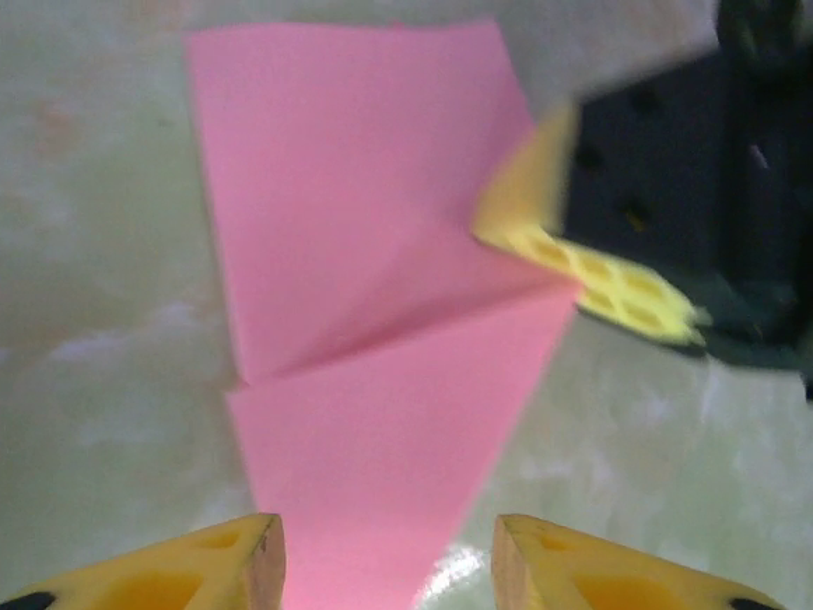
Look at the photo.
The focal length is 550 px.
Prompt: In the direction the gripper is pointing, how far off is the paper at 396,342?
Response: Estimated 0.071 m.

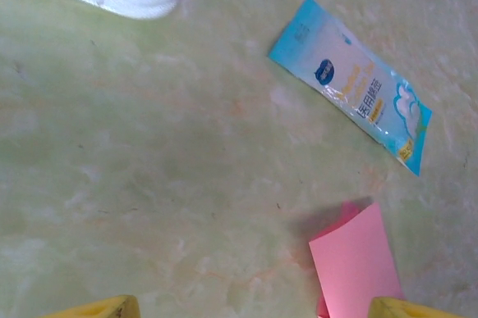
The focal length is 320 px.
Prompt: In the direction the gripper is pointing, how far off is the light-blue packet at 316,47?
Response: Estimated 0.234 m.

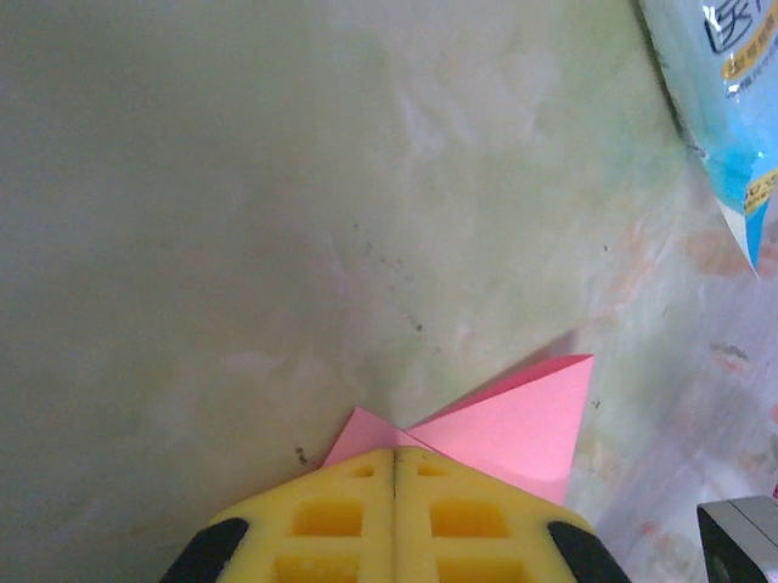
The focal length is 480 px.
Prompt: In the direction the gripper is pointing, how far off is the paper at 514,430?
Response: Estimated 0.020 m.

